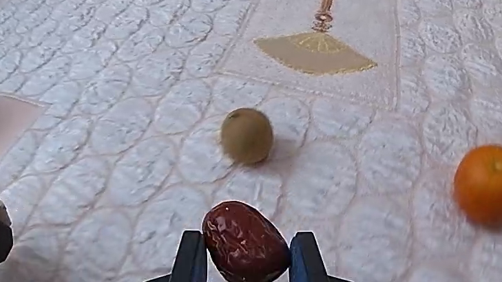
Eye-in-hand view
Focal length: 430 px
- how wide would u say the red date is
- 2.7 centimeters
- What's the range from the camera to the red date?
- 11.3 centimeters
